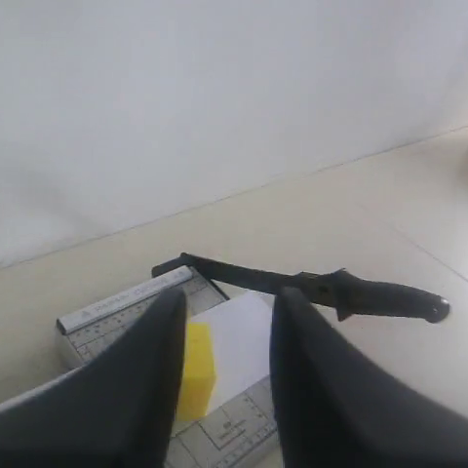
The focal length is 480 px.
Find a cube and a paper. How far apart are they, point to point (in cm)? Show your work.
Cube: at (197, 379), depth ≈ 41.1 cm
Paper: at (240, 336), depth ≈ 53.2 cm
Offset in the image plane ≈ 3.8 cm
Depth offset = 53.2 - 41.1 = 12.1 cm
Straight-line distance = sqrt(offset in the image plane^2 + depth offset^2) = sqrt(3.8^2 + 12.1^2) = 12.7 cm
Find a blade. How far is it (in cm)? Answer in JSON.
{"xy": [316, 286], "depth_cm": 46.1}
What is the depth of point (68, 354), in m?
0.497
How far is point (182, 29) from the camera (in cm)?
54.0
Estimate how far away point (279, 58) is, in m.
0.663
